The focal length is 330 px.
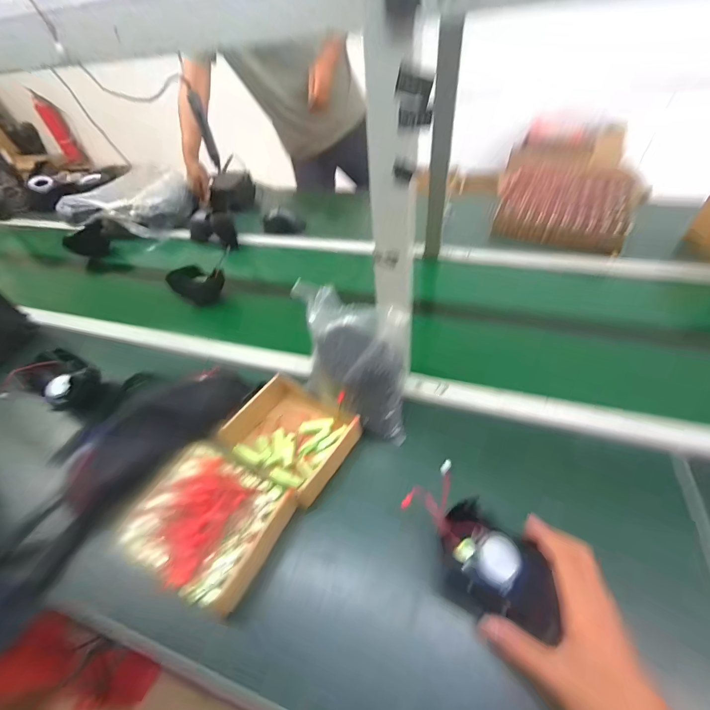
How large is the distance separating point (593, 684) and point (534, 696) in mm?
67

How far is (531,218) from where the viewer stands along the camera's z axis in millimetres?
835

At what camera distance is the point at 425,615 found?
350 millimetres

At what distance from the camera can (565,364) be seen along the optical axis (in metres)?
0.735

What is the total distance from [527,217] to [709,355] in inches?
18.81

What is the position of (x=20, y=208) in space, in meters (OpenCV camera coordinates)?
(-1.425, -0.626, 1.386)

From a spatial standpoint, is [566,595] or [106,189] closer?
[566,595]

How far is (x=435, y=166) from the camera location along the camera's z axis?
0.678m

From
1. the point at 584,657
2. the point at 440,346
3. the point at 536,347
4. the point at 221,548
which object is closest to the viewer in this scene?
the point at 584,657

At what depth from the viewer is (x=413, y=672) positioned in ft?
1.071

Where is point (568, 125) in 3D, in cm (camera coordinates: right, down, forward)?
(106.0, -114.1, 161.7)

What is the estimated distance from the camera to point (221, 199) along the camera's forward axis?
3.766 feet

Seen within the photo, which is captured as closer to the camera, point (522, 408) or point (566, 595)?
point (566, 595)

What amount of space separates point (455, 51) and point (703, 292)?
24.91 inches

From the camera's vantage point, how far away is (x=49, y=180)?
1.330m

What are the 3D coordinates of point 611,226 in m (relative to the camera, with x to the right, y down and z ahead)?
(0.604, -0.302, 0.765)

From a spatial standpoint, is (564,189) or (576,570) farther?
(564,189)

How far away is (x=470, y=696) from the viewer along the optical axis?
310 mm

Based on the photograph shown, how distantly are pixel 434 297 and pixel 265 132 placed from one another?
1.074 metres

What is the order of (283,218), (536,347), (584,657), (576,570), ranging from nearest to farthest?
(584,657)
(576,570)
(536,347)
(283,218)

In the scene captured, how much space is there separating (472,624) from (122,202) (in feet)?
4.382

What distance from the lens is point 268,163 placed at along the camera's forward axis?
1429mm

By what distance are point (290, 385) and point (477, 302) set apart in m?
0.555
